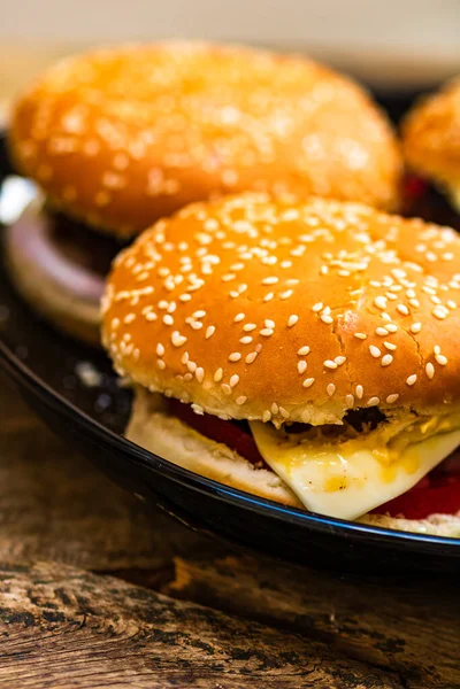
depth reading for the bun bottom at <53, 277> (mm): 317
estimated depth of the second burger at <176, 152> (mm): 307
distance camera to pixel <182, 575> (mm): 244
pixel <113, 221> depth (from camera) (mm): 304
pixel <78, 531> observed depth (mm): 254
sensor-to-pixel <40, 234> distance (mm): 329
